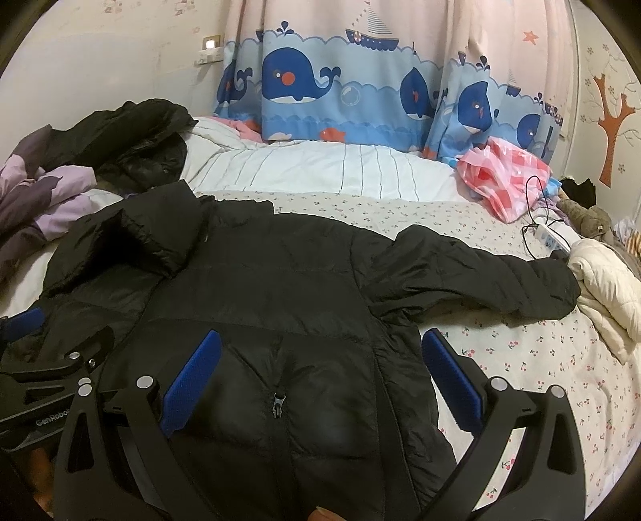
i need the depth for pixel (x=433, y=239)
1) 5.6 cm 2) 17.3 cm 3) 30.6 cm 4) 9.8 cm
3
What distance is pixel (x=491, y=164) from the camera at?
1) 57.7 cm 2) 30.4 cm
1
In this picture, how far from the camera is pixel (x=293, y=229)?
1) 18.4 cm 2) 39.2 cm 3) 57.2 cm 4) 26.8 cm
2
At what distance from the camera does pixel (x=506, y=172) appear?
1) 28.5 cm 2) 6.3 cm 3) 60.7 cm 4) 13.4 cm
3
